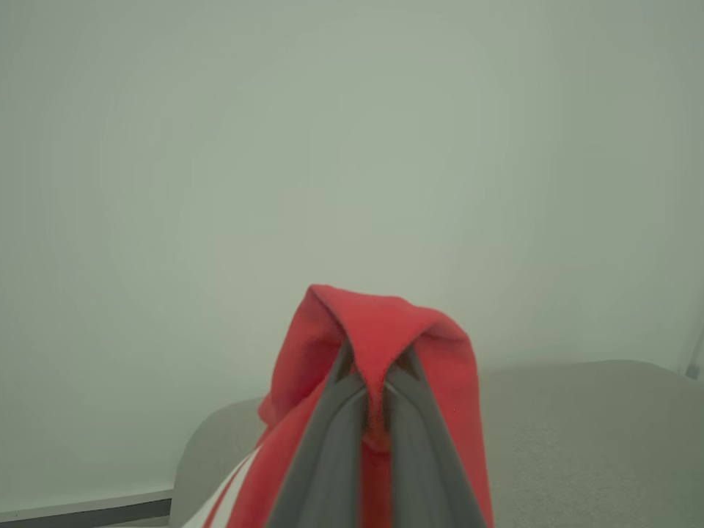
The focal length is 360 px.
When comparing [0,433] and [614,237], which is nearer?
[0,433]

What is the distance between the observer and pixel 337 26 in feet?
2.044

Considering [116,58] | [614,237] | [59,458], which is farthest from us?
[614,237]

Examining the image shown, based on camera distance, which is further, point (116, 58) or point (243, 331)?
point (243, 331)

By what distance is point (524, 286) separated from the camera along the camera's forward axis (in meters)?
0.733

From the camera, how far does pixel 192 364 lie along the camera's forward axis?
0.692 meters

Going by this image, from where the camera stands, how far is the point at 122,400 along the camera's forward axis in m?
0.664

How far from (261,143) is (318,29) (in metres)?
0.204

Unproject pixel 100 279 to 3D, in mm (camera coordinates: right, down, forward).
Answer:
(-414, 26, 610)

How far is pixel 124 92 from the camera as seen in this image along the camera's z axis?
0.565 metres

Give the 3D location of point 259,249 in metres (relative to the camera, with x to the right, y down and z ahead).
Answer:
(-0.172, -0.025, 0.683)

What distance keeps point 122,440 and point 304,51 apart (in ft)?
2.550

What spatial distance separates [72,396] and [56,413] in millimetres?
43

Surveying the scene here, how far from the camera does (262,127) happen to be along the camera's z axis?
0.630 meters

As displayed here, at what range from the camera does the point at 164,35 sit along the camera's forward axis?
1.841 feet

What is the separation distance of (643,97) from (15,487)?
1.485 m

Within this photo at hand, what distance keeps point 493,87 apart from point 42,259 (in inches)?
32.85

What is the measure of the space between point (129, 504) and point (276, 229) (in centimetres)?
63.4

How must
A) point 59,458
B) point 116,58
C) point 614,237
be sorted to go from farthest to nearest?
point 614,237, point 59,458, point 116,58

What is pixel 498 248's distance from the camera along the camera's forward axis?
788 mm

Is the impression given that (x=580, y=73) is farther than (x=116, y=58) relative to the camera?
Yes

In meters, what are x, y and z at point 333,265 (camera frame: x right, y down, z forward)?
(-0.039, 0.004, 0.733)

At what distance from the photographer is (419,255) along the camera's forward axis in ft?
2.512
